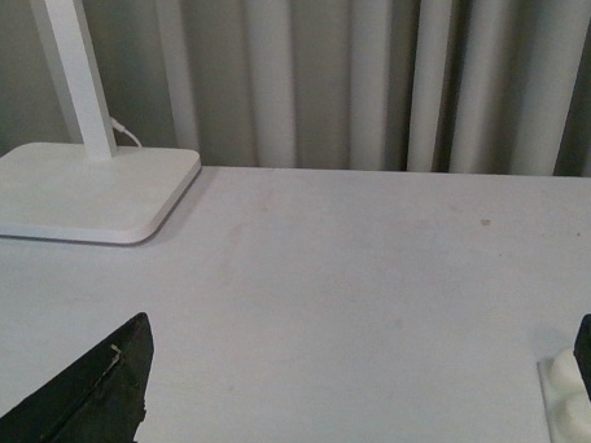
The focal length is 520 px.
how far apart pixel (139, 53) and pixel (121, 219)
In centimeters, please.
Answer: 22.6 cm
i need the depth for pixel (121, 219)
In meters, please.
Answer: 0.446 m
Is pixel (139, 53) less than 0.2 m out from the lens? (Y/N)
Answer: N
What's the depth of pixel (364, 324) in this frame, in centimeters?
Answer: 35.2 cm
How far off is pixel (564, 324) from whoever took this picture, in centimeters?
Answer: 34.1 cm
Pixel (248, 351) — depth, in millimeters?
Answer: 335 mm
